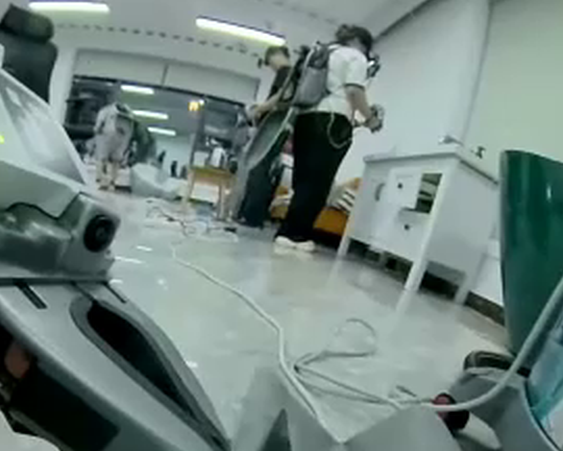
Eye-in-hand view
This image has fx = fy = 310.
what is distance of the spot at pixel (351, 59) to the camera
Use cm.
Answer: approximately 203 centimetres
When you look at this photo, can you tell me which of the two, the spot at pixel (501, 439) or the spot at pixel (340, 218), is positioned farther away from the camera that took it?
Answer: the spot at pixel (340, 218)
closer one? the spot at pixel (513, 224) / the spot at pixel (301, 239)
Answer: the spot at pixel (513, 224)
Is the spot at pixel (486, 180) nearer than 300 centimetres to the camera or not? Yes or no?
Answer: yes
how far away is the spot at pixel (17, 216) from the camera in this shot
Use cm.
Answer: approximately 10 centimetres
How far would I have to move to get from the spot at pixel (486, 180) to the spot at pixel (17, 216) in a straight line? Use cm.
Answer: approximately 204 centimetres
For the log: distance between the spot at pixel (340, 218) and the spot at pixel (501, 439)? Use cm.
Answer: approximately 269 centimetres
